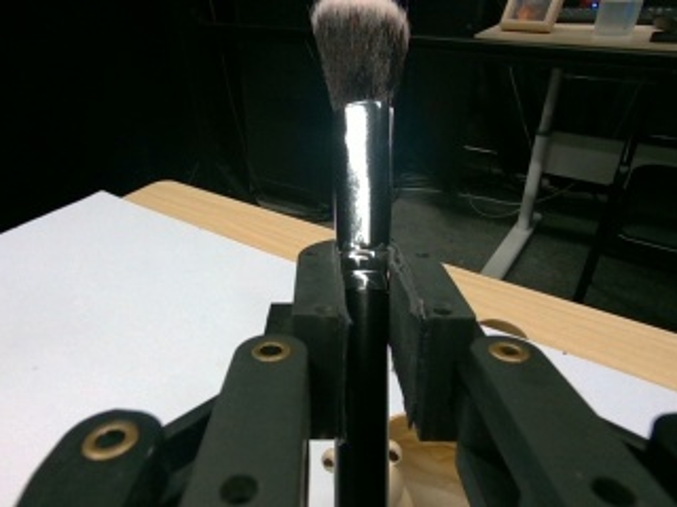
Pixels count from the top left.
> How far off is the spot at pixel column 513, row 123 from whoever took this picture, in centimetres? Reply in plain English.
From the viewpoint of this photo, the spot at pixel column 513, row 123 is 191.9 cm away.
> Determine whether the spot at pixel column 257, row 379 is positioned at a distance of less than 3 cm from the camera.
No
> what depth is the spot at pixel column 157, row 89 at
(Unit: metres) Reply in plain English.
The spot at pixel column 157, row 89 lies at roughly 1.377 m from the camera.
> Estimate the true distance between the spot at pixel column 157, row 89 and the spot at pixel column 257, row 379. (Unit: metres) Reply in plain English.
Between the spot at pixel column 157, row 89 and the spot at pixel column 257, row 379, the distance is 1.513 m.
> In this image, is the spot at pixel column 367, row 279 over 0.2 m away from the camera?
No
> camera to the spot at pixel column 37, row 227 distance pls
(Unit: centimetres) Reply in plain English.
Looking through the camera, the spot at pixel column 37, row 227 is about 55.8 cm away.
